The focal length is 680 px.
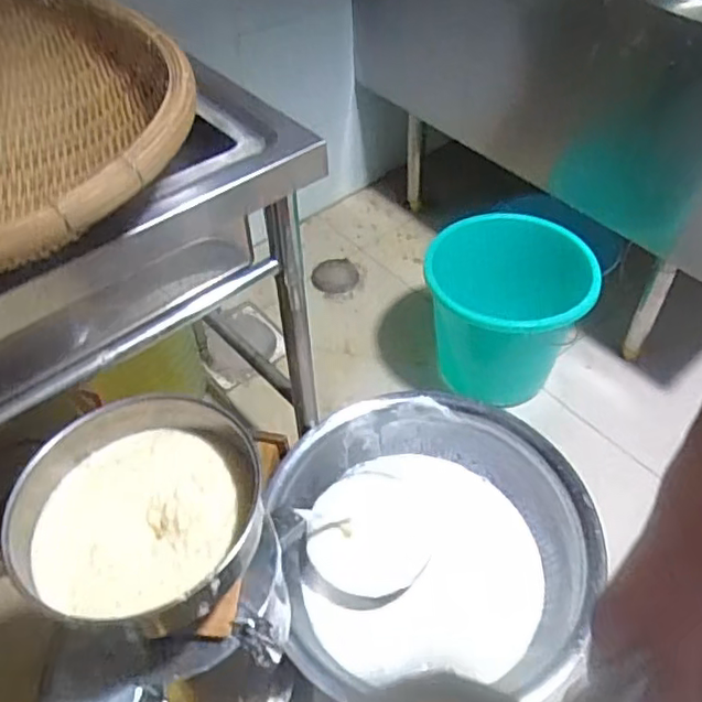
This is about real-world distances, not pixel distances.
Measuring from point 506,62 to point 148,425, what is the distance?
1.16 meters

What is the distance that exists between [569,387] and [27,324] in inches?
47.05

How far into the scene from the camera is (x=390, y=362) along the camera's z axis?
1.60 m

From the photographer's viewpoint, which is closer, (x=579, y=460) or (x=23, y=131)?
(x=23, y=131)

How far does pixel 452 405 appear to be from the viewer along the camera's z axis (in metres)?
1.33

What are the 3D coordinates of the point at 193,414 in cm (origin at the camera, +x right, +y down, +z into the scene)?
(-18.2, 7.2, 80.9)

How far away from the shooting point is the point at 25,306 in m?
0.68

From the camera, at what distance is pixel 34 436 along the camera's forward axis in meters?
1.39

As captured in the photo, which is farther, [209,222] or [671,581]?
[209,222]

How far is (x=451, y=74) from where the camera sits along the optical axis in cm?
155.2

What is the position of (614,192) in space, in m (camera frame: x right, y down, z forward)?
(0.507, -0.306, 1.273)

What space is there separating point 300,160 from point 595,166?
683 millimetres

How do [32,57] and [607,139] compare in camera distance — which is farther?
[607,139]

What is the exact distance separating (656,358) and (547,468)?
49.0 centimetres

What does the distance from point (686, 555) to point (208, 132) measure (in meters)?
0.69

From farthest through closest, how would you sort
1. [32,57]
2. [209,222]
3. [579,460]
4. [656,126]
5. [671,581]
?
1. [579,460]
2. [656,126]
3. [32,57]
4. [209,222]
5. [671,581]

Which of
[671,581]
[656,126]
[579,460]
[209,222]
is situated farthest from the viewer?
[579,460]

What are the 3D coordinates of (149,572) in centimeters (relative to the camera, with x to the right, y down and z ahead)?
(-20.1, 21.9, 71.3)

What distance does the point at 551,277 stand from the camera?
51.62 inches

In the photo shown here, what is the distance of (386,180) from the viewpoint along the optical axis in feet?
6.61

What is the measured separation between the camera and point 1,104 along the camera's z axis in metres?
0.86

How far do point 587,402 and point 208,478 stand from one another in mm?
1028

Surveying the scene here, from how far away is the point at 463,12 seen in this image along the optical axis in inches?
54.25
